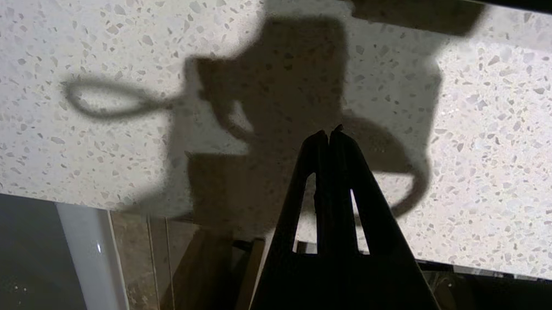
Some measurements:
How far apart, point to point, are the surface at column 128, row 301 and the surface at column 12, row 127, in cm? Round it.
58 cm
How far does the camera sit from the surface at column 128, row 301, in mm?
685 mm
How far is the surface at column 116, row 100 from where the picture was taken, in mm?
183 mm
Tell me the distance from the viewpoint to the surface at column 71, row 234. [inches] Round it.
24 in
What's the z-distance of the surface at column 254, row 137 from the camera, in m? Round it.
0.18 m
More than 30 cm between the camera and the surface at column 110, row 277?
yes
